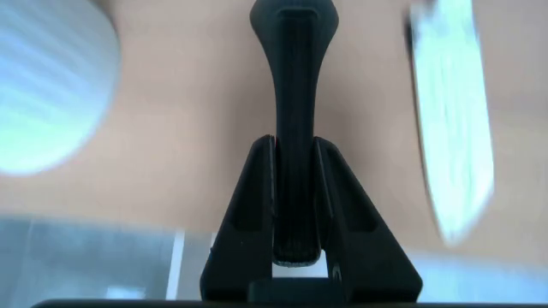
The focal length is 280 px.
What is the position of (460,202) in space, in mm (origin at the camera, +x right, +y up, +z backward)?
(146, -38, -216)

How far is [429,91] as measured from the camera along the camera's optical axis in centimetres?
22.4

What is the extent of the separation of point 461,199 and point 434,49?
123mm

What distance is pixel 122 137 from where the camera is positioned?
25.9 centimetres

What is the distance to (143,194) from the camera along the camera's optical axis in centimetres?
24.9

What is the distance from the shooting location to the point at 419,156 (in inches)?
8.74

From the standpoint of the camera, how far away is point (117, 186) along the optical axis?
25.3 cm

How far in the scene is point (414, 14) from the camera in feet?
0.76

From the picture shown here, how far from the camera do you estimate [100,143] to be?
26.0cm

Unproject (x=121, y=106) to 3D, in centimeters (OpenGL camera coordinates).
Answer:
(-14.3, 4.4, -26.3)

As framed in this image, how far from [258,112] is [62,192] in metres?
0.20

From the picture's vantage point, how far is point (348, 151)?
0.768 ft

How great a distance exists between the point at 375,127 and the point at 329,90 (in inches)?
2.05

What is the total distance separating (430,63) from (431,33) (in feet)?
0.09

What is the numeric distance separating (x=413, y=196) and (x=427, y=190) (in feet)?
0.04

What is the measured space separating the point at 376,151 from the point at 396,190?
3.5 centimetres

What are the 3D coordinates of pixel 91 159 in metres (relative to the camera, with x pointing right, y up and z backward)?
(-0.170, -0.006, -0.260)

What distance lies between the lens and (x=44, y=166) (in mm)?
269
